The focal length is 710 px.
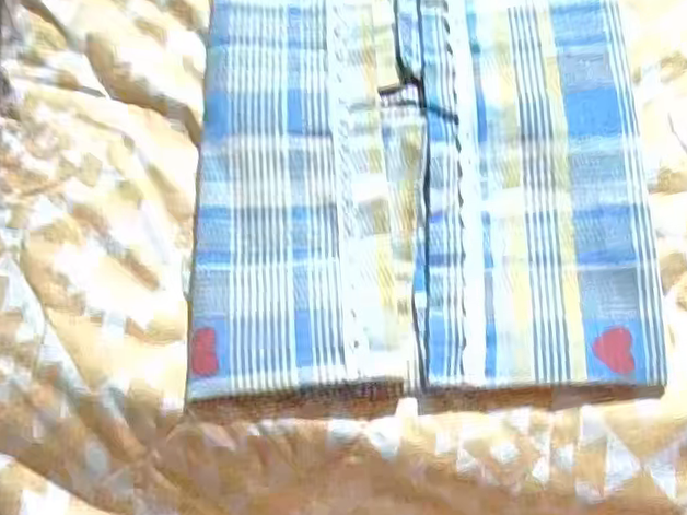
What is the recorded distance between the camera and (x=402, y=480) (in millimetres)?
392

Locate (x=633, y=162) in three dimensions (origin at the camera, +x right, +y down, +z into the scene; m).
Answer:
(0.180, -0.059, 0.427)

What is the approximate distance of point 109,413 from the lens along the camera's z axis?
41.8 cm

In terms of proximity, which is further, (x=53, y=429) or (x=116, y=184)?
(x=116, y=184)

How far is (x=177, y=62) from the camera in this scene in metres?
0.505

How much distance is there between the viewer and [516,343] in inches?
15.49

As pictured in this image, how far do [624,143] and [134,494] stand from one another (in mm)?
367

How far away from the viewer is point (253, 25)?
50.9 centimetres

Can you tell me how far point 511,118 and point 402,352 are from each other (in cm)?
17.0

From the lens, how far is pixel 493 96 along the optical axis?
0.461 m

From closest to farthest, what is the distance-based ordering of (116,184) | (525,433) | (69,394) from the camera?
(525,433), (69,394), (116,184)

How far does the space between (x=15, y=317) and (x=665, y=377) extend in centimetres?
38.1

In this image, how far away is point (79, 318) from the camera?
17.10 inches

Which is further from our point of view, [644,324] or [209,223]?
[209,223]

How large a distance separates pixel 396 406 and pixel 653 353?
149mm

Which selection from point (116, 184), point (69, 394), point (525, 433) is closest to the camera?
point (525, 433)

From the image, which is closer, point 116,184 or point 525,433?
point 525,433

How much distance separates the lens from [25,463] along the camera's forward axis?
0.432 metres

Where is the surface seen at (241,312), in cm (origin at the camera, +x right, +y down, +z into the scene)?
(-5.8, 3.3, 42.2)

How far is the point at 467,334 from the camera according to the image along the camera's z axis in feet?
1.310

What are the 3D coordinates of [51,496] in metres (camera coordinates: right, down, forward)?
(-0.171, 0.143, 0.433)

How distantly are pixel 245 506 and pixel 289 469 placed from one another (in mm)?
43

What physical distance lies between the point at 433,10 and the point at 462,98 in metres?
0.076
